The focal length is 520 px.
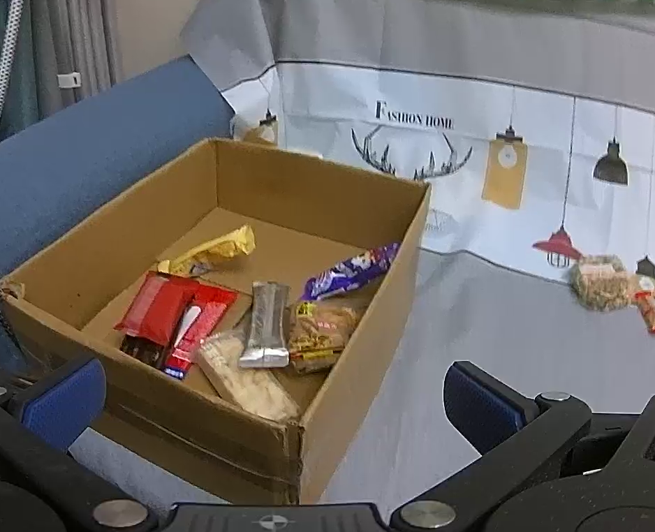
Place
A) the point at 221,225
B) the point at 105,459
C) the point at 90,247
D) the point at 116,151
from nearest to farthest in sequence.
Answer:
the point at 105,459 < the point at 90,247 < the point at 116,151 < the point at 221,225

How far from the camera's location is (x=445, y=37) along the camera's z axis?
29.05 inches

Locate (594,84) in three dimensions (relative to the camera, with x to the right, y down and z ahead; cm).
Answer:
(41.1, -26.5, 68.6)

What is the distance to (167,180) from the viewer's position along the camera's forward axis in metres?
0.558

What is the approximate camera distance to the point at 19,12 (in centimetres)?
72.8

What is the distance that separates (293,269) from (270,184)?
0.374ft

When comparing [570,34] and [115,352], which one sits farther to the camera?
[570,34]

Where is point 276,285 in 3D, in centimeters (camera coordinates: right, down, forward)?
(-5.3, 2.0, 53.8)

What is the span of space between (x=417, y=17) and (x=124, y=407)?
2.248ft

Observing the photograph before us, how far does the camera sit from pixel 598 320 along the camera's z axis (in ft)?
1.849

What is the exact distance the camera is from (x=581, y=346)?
1.737 ft

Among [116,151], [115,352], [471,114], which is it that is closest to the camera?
[115,352]

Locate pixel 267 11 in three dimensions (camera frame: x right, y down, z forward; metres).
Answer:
(-0.092, -0.417, 0.784)

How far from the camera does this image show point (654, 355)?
20.23 inches

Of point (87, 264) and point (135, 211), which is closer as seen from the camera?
point (87, 264)

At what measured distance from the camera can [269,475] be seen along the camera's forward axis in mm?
327

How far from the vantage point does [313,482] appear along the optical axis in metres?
0.351

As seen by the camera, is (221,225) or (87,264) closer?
(87,264)

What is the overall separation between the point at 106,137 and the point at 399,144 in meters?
0.440

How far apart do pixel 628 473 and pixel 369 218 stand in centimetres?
53.5

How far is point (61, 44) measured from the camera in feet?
2.874

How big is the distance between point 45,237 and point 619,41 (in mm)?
814

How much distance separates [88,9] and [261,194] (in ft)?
2.450
